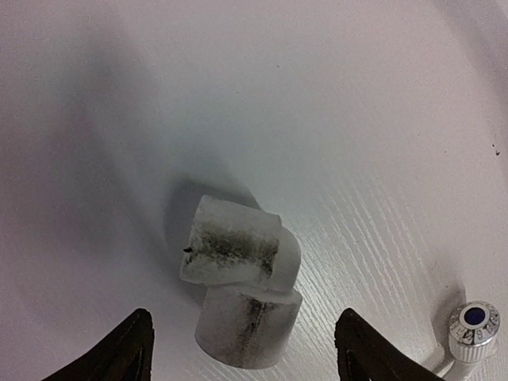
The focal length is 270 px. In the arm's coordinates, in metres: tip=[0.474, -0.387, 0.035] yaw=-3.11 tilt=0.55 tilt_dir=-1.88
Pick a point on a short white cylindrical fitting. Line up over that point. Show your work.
Short white cylindrical fitting: pixel (246, 323)
Going straight down, the gripper lands at: (247, 322)
Offset right in the image ≈ -0.003 m
Offset up in the image ≈ 0.005 m
Image right, in the arm's axes = (cos(yaw), sin(yaw)) = (cos(-3.11), sin(-3.11)) = (-1.000, -0.032)
Image up, in the arm's axes = (-sin(yaw), cos(yaw)) = (0.032, -1.000)
Move = offset right × image right + offset up × image up = -0.003 × (-1.000, -0.032) + 0.005 × (0.032, -1.000) = (0.003, -0.005) m
Target = tip + move = (0.474, -0.387) + (0.003, -0.005) = (0.477, -0.392) m
Length of the move = √(0.003² + (-0.005)²) = 0.006 m
Lined up already (within 0.02 m)? 0.006 < 0.02, so yes
